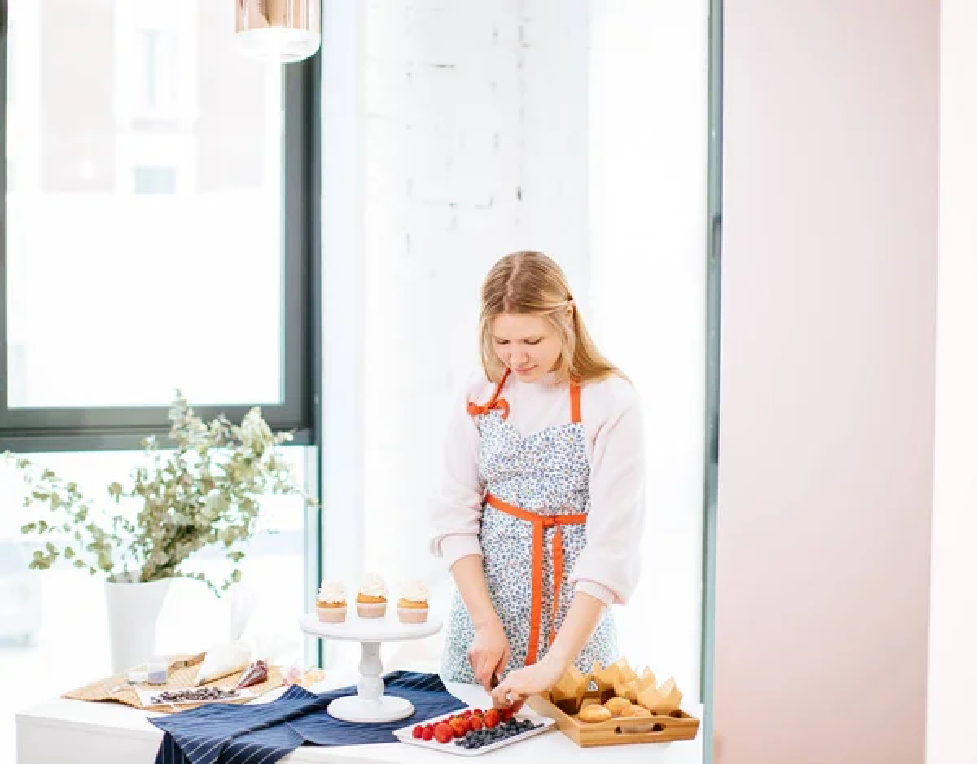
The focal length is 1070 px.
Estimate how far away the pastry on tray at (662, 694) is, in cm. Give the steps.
Endpoints: (637, 697), (681, 697)
True span ≈ 6.7 cm
Span in pixels = 681 - 637 = 44 px
Distance from the camera = focal length · true span / span in pixels = 1070 · 6.7 / 44 = 162.9 cm
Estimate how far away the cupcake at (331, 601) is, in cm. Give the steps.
Endpoints: (331, 580), (331, 623)
True span ≈ 6.7 cm
Span in pixels = 623 - 580 = 43 px
Distance from the camera = focal length · true span / span in pixels = 1070 · 6.7 / 43 = 166.7 cm
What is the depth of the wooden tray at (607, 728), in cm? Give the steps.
Endpoints: (527, 703), (699, 720)
True span ≈ 25.4 cm
Span in pixels = √((699 - 527)² + (720 - 703)²) = 173 px
Distance from the camera = focal length · true span / span in pixels = 1070 · 25.4 / 173 = 157.1 cm
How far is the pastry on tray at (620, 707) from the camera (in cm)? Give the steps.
Endpoints: (604, 705), (638, 705)
True span ≈ 5.0 cm
Span in pixels = 638 - 604 = 34 px
Distance from the camera = focal length · true span / span in pixels = 1070 · 5.0 / 34 = 157.4 cm
